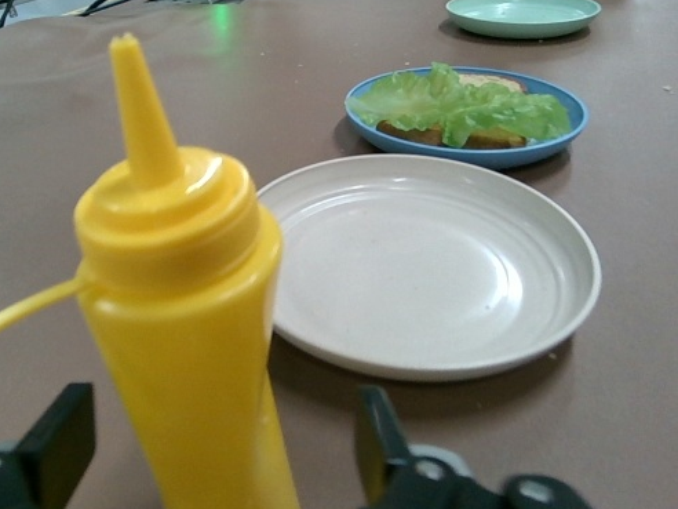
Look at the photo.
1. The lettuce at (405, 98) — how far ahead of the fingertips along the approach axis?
about 11.7 inches
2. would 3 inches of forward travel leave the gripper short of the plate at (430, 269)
yes
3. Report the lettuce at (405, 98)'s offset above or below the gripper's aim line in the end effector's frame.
4.7 inches up
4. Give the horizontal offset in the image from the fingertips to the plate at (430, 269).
4.3 inches right
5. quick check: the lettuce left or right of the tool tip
right
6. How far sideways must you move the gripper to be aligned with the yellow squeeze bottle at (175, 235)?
0.3 inches left
